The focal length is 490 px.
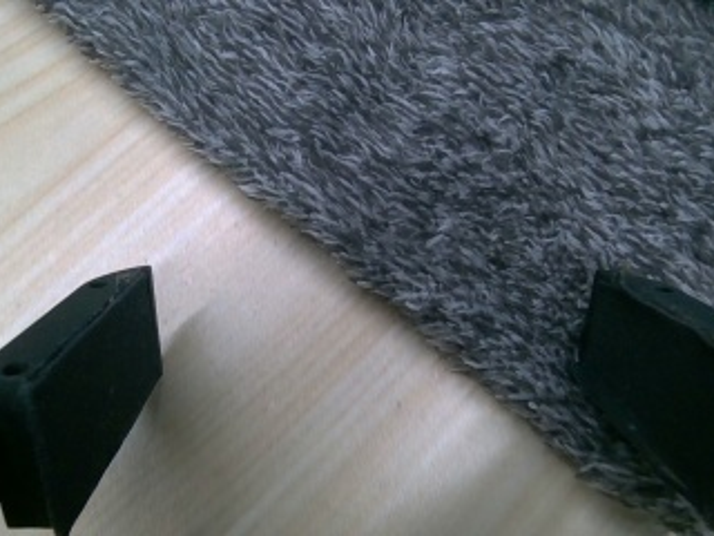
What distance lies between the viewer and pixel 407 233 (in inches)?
3.89

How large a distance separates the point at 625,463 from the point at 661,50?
9.3cm

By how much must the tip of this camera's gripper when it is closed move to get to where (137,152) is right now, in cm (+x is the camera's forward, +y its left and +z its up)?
(0.2, 5.7, 3.6)

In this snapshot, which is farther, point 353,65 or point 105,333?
point 353,65

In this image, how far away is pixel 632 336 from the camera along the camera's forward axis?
3.15 inches

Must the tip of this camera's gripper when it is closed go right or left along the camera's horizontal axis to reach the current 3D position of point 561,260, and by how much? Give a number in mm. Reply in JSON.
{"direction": "right", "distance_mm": 38}

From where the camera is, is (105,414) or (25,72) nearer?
(105,414)

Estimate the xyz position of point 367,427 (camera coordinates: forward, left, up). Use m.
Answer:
(0.096, -0.002, -0.032)

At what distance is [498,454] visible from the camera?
96 millimetres

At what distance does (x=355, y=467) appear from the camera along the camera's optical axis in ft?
0.31

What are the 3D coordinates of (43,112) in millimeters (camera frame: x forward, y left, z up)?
(119, 81, 40)

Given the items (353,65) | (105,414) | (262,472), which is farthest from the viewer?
(353,65)

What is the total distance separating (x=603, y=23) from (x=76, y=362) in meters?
0.13

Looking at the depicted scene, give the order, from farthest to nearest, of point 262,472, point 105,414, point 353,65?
point 353,65, point 262,472, point 105,414

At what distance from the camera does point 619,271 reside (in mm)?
98

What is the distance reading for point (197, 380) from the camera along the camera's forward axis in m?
0.10

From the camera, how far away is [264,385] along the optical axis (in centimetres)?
9.8

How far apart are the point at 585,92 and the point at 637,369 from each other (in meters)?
0.07

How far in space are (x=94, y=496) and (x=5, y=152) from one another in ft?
0.28

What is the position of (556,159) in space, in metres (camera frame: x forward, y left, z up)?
(0.106, -0.042, 0.023)

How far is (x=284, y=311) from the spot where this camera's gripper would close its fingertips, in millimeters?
21

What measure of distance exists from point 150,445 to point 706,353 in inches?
3.70

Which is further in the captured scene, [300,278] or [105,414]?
[300,278]

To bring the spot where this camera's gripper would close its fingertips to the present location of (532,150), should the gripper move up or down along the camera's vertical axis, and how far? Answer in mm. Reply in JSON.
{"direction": "up", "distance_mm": 33}

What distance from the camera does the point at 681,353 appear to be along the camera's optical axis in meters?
0.07

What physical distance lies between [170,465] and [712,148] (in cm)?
12.9

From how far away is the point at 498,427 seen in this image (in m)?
0.10
